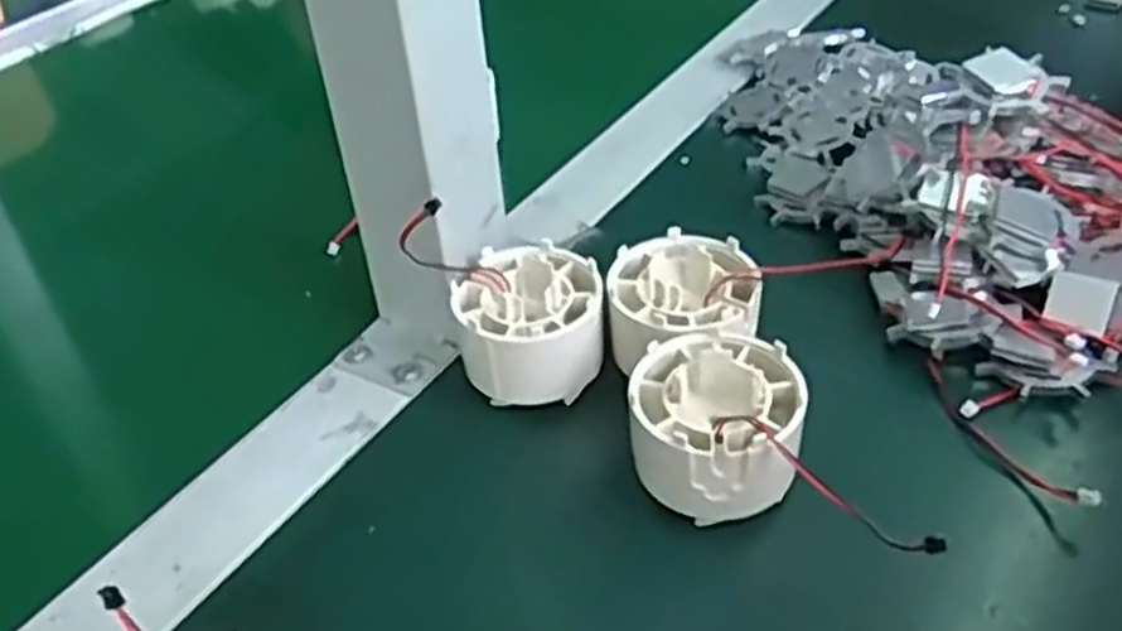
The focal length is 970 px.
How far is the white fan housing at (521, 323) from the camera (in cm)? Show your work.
Endpoints: (526, 245), (526, 406)
Physical size ~ 5.7 cm
Size in the image = 406 - 245 = 161 px
Distance = focal length * physical size / size in the image = 970 * 5.7 / 161 = 34.3 cm
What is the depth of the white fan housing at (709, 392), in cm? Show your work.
Endpoints: (715, 332), (715, 524)
Physical size ~ 5.9 cm
Size in the image = 524 - 332 = 192 px
Distance = focal length * physical size / size in the image = 970 * 5.9 / 192 = 29.8 cm
